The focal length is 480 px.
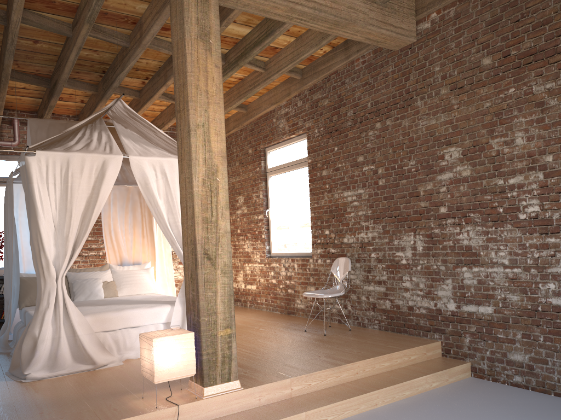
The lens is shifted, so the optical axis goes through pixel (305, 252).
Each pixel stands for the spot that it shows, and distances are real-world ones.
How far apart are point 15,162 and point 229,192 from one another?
3.42m

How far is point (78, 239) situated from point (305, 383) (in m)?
2.64

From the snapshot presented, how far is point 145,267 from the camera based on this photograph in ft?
23.6

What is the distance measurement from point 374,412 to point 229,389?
1201 millimetres

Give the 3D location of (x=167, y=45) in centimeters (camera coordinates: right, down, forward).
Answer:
(-160, -240, 561)

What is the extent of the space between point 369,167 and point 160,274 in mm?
3331

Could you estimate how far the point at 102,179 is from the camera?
4.78 metres

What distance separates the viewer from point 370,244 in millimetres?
5876

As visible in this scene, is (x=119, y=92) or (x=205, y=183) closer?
(x=205, y=183)

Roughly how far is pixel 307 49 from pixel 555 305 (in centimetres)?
385

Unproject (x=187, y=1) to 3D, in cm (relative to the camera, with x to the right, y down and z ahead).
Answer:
(-87, -184, 355)

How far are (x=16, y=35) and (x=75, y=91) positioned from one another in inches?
88.6

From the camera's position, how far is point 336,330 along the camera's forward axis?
596cm

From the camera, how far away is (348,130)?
6087mm

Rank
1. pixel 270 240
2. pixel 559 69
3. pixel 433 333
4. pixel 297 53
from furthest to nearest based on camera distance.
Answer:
pixel 270 240
pixel 297 53
pixel 433 333
pixel 559 69

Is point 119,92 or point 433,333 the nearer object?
point 433,333

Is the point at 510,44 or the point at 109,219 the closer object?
the point at 510,44

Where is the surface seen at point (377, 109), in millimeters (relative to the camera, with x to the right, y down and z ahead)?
(848, -1671, 5650)

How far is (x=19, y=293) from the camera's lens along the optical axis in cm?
608

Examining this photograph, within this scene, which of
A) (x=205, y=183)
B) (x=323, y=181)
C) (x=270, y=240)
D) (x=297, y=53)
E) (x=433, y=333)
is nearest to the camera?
(x=205, y=183)

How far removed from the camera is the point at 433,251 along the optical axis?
5.10 m

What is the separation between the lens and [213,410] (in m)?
3.58

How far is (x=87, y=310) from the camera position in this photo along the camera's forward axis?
5163mm
